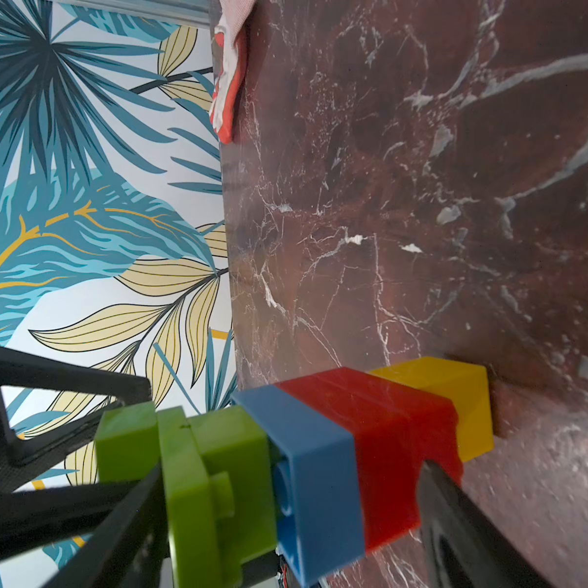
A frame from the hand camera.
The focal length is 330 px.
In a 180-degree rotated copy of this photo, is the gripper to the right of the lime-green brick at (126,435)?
no
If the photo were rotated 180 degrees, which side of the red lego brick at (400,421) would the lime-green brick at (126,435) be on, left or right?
right
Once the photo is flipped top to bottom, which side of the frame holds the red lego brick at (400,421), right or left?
right
